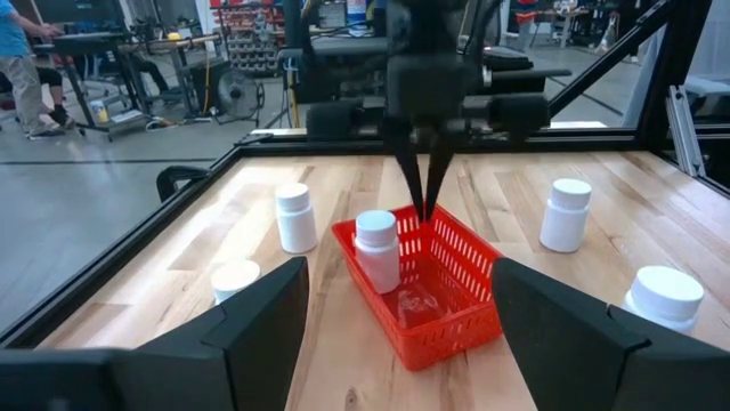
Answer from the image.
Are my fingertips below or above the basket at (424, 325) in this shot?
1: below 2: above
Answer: 2: above
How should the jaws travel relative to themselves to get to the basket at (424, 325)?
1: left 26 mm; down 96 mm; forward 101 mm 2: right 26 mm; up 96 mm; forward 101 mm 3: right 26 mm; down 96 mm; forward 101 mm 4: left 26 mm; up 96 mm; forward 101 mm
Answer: 3: right 26 mm; down 96 mm; forward 101 mm
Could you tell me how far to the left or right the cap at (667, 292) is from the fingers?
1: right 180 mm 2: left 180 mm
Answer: 1: right 180 mm
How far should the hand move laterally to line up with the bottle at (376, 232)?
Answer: Left 4 mm
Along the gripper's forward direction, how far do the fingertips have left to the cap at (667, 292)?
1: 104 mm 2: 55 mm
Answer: 1: 104 mm
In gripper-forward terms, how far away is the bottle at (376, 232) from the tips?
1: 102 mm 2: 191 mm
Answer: 2: 191 mm
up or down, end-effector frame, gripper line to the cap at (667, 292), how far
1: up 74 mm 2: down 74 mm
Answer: 2: down 74 mm
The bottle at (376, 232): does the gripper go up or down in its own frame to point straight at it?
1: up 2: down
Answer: 2: down
